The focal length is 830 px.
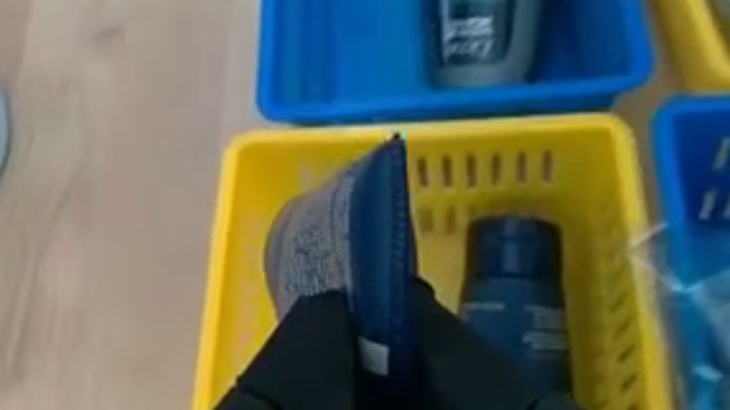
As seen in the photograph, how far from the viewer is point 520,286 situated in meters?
0.238

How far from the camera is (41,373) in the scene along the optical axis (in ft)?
0.910

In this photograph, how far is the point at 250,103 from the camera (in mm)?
316

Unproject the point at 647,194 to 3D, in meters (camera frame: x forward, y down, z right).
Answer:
(0.267, -0.004, 0.088)

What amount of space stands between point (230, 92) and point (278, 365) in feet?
0.820

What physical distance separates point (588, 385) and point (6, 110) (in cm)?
24.5

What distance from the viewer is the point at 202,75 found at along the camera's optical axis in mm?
326

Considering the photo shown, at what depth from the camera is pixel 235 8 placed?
33.8cm

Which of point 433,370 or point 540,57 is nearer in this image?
point 433,370

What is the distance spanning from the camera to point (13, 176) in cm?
31.6

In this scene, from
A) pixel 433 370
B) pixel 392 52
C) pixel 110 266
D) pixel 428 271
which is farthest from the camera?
pixel 392 52

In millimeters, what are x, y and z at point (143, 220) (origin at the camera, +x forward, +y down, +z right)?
(299, 6, -82)

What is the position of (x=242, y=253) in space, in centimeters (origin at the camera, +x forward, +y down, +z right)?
(23.4, 1.4, -3.5)

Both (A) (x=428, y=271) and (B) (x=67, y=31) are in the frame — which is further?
(B) (x=67, y=31)

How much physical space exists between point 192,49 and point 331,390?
27.8 cm

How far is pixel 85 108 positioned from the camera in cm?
32.7

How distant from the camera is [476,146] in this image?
0.234 m

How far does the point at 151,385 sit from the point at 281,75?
0.111 m

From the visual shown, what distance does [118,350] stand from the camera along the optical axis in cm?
27.8

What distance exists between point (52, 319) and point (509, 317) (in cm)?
16.0

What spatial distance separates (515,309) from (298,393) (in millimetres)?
168

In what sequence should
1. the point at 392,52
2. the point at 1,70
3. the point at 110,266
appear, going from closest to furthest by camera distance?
1. the point at 110,266
2. the point at 392,52
3. the point at 1,70

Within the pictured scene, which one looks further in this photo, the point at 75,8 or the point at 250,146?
the point at 75,8
